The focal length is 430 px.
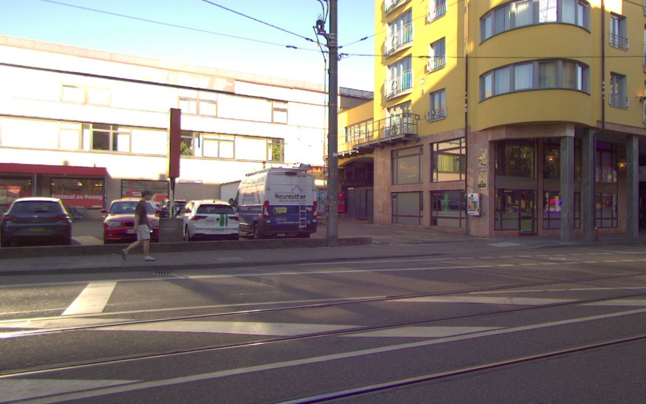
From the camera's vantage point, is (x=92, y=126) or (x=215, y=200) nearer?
(x=92, y=126)

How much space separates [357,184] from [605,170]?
18923 millimetres

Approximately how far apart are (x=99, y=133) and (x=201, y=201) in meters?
7.87

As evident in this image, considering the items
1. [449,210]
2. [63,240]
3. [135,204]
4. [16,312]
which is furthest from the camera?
[135,204]

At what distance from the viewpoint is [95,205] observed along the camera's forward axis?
29.2 m

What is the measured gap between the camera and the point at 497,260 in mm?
14465

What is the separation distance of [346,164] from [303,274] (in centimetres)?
2302

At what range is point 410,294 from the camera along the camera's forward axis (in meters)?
9.05

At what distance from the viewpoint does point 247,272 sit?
1250cm

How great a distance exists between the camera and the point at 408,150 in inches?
1003

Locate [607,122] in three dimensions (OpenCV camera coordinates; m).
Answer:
(13.42, -3.62, 19.65)

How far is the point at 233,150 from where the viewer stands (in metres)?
33.3

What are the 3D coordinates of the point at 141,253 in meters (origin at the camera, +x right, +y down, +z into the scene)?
(-4.70, 1.27, 11.33)

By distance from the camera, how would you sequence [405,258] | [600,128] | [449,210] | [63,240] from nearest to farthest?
[63,240], [405,258], [600,128], [449,210]

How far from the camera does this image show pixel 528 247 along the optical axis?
694 inches

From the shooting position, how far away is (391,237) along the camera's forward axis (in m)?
22.9

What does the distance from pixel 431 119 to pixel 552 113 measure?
668cm

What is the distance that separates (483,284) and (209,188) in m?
25.4

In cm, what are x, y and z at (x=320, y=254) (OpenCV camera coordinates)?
(-7, 178, 1520)

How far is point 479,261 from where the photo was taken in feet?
47.5

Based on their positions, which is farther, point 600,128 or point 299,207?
point 600,128

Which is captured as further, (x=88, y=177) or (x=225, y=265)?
(x=88, y=177)

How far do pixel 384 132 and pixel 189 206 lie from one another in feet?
49.1
